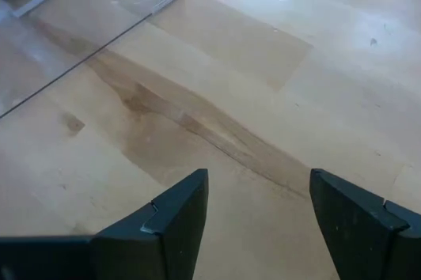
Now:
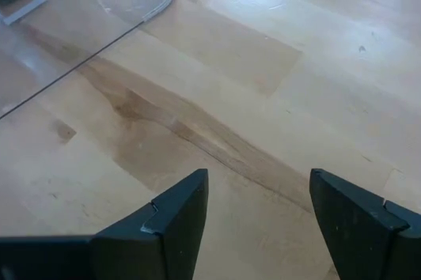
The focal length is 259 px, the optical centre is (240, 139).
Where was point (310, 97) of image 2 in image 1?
[320, 91]
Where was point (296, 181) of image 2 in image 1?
[305, 176]
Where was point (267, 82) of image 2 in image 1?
[276, 76]
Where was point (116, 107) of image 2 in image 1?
[125, 100]
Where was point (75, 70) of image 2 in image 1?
[83, 62]
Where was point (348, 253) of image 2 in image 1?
on the gripper
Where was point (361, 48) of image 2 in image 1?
[372, 41]
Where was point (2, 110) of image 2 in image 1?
[13, 102]
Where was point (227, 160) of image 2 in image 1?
[235, 153]
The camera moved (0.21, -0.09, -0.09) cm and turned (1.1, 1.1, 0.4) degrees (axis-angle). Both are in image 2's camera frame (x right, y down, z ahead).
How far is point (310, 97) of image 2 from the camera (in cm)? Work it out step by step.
Match in image 1: (320, 91)
Lens distortion: small
Without the rotation = (320, 91) rotated by (-1.1, -1.1, -0.4) degrees = (314, 96)
Parallax in x = 314 − 310 = 4 px, too small to triangulate
Estimated depth ≈ 16.4 cm
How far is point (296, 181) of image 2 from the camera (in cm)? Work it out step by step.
Match in image 1: (305, 176)
Lens distortion: small
Without the rotation = (305, 176) rotated by (-1.1, -1.1, -0.4) degrees = (300, 180)
Parallax in x = 300 − 296 = 4 px, too small to triangulate
Estimated depth ≈ 14.5 cm
